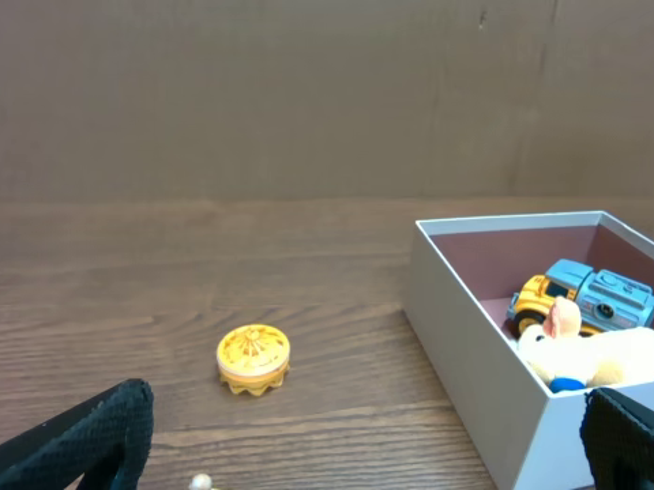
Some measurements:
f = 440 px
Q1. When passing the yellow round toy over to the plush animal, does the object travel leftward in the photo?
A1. no

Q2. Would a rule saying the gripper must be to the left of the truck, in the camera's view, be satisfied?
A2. yes

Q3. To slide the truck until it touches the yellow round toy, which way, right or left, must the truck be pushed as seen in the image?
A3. left

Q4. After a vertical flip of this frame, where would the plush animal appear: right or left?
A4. right

